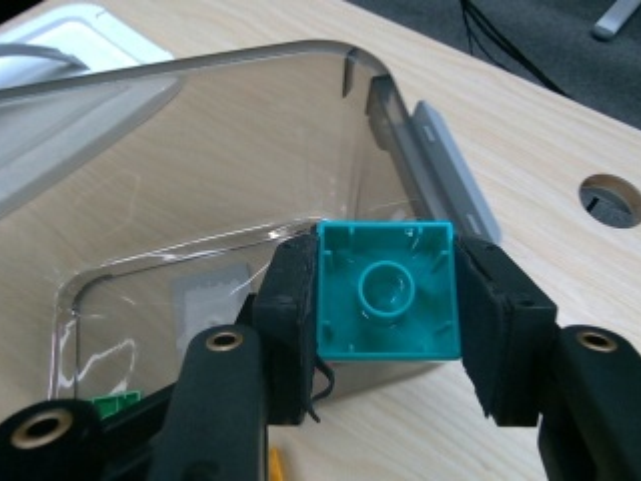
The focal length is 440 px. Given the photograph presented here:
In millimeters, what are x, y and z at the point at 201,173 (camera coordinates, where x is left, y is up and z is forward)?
(71, 40, 265)

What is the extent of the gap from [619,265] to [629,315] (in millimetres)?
37

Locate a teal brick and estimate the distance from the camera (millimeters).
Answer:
(385, 293), 96 millimeters

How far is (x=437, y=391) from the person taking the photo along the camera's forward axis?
0.25 meters

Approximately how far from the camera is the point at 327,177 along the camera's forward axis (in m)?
0.28

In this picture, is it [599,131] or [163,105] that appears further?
[599,131]

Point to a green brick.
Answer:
(115, 405)

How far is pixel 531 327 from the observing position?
0.223 feet

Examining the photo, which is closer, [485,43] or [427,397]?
[427,397]

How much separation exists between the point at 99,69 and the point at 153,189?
19.5cm

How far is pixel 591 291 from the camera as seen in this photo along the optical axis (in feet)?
0.92

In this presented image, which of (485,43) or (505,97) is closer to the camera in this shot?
(505,97)

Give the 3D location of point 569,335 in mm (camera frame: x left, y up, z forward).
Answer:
(-40, -15, 66)

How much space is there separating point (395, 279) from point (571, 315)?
235mm

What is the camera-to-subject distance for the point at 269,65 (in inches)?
8.27

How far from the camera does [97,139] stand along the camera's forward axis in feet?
0.74

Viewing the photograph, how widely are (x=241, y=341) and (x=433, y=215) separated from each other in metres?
0.11

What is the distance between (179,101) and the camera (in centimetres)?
21.8

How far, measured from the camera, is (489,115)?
1.184ft
